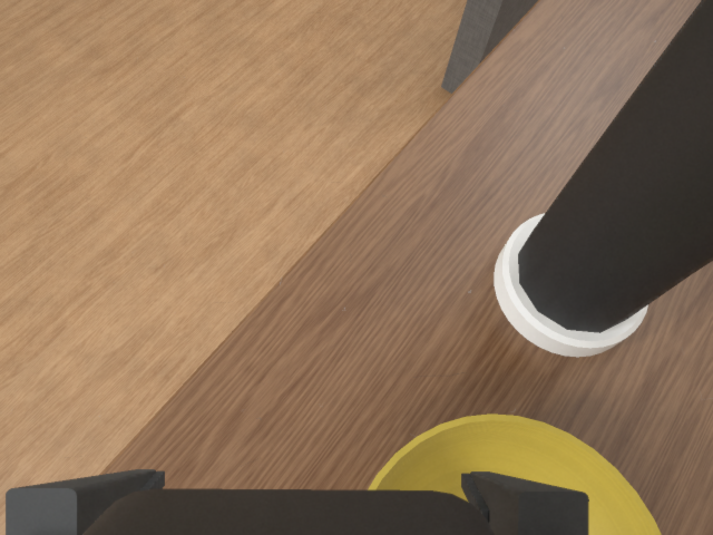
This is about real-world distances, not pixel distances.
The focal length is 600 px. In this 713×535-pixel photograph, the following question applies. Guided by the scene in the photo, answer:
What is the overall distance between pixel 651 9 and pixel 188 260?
2.912 ft

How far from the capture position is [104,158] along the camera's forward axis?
1.23 m

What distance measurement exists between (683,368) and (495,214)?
5.72 inches

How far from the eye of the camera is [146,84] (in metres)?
1.32

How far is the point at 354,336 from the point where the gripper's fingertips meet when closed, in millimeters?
183

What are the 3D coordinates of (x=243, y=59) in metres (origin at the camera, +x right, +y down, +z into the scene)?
(-0.261, -0.479, 1.377)

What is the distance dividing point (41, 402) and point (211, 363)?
0.83m

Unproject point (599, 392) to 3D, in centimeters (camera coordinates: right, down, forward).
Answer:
(14.1, 7.2, 34.5)

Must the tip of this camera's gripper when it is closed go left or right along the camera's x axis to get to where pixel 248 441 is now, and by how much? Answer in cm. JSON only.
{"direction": "left", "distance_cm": 4.5}

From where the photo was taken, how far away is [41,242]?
1137mm

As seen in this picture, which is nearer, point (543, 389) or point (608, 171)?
point (608, 171)

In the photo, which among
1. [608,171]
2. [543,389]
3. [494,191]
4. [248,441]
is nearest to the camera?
[608,171]

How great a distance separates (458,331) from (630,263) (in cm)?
11.6

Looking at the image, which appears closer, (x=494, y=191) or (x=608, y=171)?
(x=608, y=171)

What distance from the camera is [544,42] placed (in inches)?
18.29

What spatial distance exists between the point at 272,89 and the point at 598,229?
1.19m

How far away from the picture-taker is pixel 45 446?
0.98 metres

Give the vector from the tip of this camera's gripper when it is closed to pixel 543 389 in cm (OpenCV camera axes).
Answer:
(11.9, 1.2, 17.8)

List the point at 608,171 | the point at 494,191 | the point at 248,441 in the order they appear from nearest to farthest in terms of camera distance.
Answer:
the point at 608,171
the point at 248,441
the point at 494,191

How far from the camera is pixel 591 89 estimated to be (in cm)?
44.7

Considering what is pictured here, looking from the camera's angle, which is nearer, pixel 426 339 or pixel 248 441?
pixel 248 441

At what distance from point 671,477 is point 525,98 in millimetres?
268

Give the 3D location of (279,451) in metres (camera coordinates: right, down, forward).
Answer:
(-0.041, 0.098, 0.316)

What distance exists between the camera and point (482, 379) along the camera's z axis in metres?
0.34

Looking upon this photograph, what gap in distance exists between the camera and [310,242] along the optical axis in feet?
3.89

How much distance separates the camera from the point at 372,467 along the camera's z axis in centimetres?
31.6

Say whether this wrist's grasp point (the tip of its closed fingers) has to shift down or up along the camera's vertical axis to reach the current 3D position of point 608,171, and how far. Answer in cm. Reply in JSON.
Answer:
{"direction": "up", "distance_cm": 9.8}
